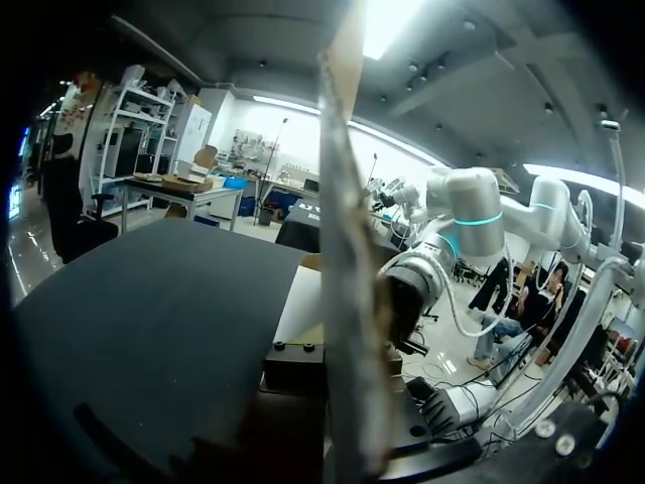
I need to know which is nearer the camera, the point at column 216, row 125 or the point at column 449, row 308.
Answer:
The point at column 449, row 308 is closer.
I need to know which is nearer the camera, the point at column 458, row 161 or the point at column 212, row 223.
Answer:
The point at column 212, row 223 is closer.
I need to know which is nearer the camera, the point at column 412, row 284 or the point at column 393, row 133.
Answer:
The point at column 412, row 284 is closer.
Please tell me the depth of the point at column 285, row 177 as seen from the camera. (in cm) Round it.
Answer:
Depth: 429 cm.
